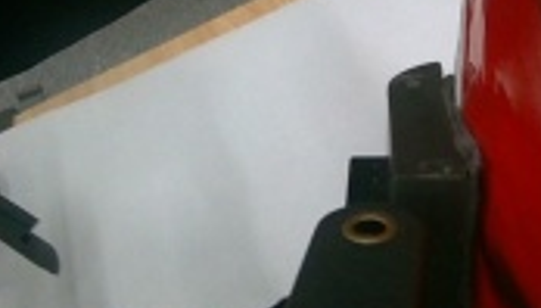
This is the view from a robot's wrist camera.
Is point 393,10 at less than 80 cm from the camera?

Yes

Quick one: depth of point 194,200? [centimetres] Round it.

38 cm

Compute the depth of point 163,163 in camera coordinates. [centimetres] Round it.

41 cm

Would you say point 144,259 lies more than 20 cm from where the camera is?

Yes

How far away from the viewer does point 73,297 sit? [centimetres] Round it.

38 cm

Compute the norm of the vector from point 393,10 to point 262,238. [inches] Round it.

6 in

